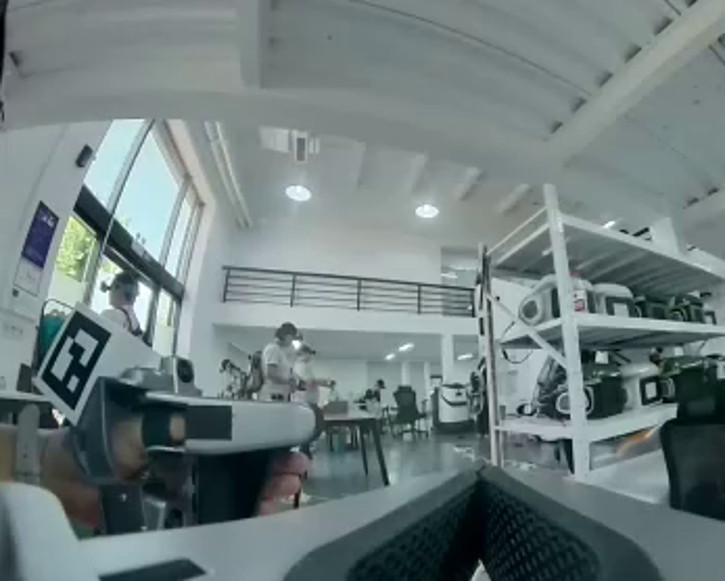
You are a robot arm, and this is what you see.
(1) Pick the nearer of point (349, 264) and point (598, 109). Use a full sentence.
Solution: Between point (598, 109) and point (349, 264), the nearer to the camera turns out to be point (598, 109).
(2) Work out how far point (331, 182) is from the camera's viewpoint. Give it in meters. Use a full sentence.
Solution: As far as I can tell, point (331, 182) is 7.02 metres from the camera.
(3) How far off is point (690, 189) from whoever took this picture (meters)? Tell me briefly.
Solution: Point (690, 189) is at a depth of 1.86 metres.
(4) I wonder if point (632, 61) is further away from the camera than point (389, 368). True or false?
Solution: false
(5) Is point (329, 155) less than 10 metres out from the lens? True or false?
Solution: true
